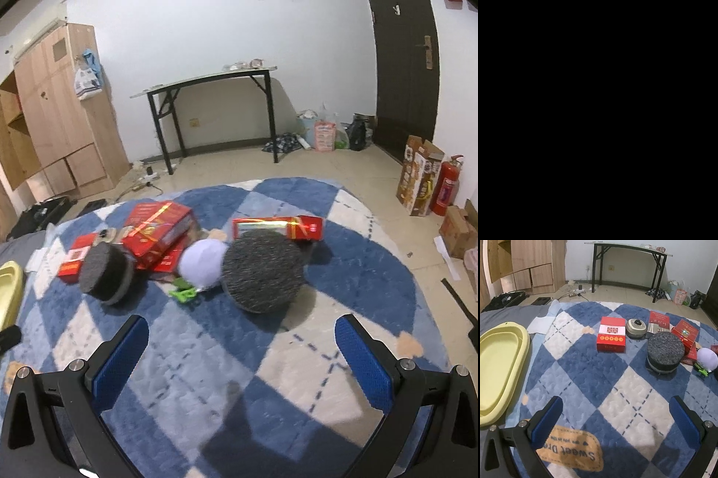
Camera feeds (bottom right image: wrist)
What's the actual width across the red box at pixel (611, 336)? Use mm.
53
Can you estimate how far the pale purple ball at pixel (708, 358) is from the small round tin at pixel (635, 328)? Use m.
0.181
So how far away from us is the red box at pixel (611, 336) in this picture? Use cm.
23.5
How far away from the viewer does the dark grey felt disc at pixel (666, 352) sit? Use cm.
19.0
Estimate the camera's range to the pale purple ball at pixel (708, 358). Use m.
0.227
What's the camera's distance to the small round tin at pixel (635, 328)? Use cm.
26.5
